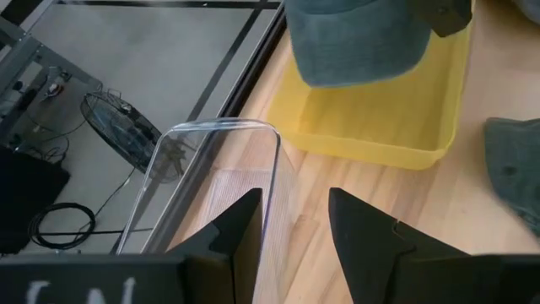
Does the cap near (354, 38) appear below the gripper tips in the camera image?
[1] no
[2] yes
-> [1] no
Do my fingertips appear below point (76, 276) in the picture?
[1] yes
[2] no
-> [2] no
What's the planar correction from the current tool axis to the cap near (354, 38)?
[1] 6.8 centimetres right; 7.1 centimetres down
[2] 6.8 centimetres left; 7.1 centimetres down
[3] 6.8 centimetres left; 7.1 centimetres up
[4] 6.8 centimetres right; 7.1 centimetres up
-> [4] 6.8 centimetres right; 7.1 centimetres up
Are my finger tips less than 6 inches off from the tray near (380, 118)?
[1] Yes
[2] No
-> [2] No
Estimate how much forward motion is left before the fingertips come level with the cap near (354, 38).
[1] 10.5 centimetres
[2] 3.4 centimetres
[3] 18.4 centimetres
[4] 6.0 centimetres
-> [3] 18.4 centimetres
